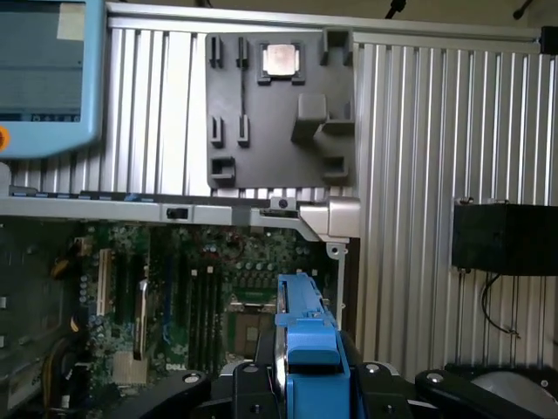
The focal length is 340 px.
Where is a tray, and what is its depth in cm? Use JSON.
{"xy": [280, 131], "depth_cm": 47.7}
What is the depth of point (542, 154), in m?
0.493
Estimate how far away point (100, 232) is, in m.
0.457
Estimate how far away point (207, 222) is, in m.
0.309
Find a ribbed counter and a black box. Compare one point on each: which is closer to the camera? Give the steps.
Ribbed counter: at (419, 131), depth ≈ 48.9 cm
Black box: at (506, 235), depth ≈ 38.4 cm
Compare the depths: 38.4 < 48.9
Answer: black box
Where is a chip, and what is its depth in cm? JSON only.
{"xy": [282, 60], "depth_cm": 46.3}
